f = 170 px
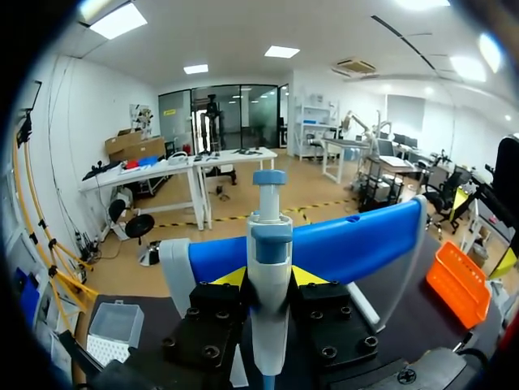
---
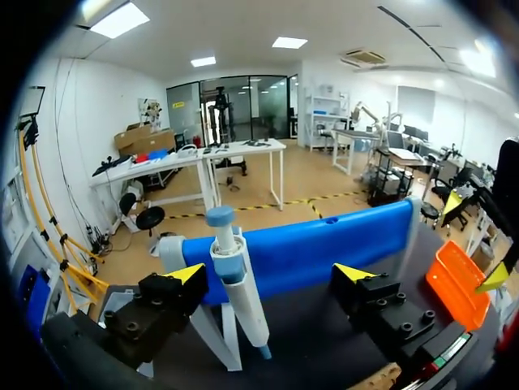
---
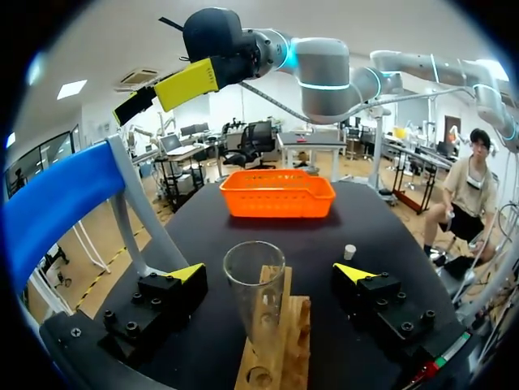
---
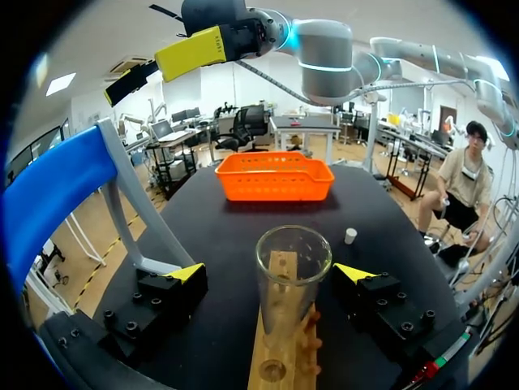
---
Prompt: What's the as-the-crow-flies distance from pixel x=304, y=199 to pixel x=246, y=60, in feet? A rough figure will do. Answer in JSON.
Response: {"result_ft": 17}

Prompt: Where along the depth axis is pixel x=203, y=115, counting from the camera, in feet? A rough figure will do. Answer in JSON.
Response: {"result_ft": 15}

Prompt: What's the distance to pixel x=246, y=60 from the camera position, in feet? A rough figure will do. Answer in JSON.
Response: {"result_ft": 12}

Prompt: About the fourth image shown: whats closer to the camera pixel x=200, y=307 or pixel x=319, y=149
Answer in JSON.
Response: {"result": "pixel x=200, y=307"}

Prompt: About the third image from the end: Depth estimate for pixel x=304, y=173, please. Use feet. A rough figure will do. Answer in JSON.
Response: {"result_ft": 9}

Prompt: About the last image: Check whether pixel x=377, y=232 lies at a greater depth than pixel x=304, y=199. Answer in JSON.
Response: {"result": false}

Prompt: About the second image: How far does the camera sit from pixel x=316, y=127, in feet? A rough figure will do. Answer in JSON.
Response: {"result_ft": 13}

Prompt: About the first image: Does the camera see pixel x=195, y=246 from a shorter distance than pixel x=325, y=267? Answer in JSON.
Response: {"result": true}

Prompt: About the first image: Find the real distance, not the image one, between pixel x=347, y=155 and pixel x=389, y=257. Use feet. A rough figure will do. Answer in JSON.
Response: {"result_ft": 16}

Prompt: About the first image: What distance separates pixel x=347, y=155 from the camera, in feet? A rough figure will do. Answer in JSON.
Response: {"result_ft": 15}

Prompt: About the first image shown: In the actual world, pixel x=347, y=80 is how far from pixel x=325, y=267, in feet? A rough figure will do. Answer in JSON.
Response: {"result_ft": 18}

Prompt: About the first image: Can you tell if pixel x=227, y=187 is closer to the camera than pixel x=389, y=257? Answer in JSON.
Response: {"result": false}

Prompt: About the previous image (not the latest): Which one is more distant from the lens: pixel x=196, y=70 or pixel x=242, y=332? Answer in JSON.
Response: {"result": "pixel x=242, y=332"}

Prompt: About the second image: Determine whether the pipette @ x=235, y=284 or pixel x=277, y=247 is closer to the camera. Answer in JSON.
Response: {"result": "pipette @ x=235, y=284"}

